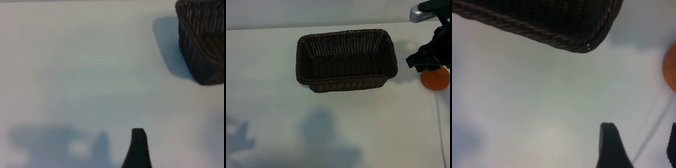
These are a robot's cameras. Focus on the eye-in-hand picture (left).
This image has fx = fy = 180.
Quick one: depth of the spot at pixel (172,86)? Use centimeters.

Roughly 36.3 centimeters.

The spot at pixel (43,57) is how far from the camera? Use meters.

Somewhere near 0.387 meters.

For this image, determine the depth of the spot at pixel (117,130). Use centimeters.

Roughly 30.7 centimeters.

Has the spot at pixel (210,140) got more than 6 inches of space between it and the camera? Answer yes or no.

yes

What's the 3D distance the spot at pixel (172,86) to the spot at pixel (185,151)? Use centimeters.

That's roughly 12.3 centimeters.

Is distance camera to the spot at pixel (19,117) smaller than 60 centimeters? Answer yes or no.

yes

